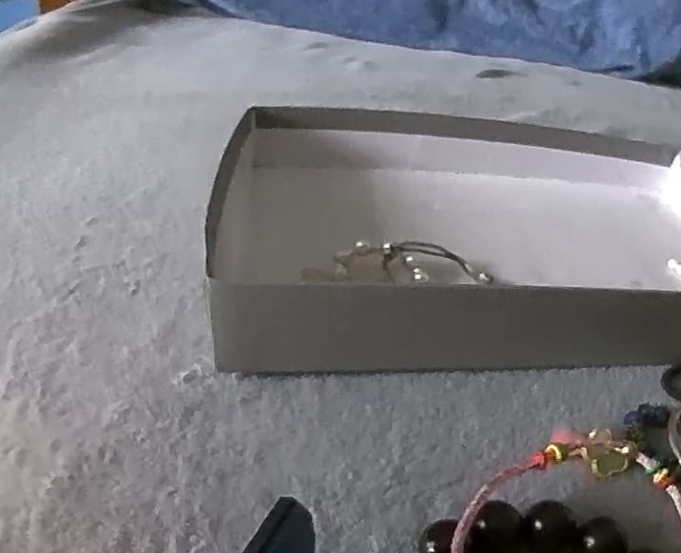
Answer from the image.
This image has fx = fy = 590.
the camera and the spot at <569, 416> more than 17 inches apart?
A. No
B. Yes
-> A.
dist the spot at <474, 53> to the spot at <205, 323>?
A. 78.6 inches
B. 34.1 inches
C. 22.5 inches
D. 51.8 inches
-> B.
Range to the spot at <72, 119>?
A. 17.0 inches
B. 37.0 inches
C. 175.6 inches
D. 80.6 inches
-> A.
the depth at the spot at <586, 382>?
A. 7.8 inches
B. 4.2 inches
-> A.
